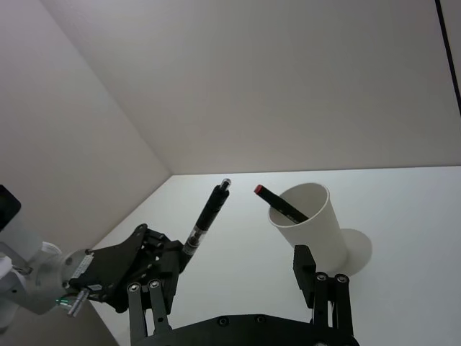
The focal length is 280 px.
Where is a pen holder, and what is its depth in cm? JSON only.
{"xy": [319, 232], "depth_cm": 35.3}
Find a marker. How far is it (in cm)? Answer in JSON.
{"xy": [276, 202], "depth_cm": 40.0}
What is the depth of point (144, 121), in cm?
97.3
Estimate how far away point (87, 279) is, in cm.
30.7
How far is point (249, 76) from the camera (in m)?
0.572
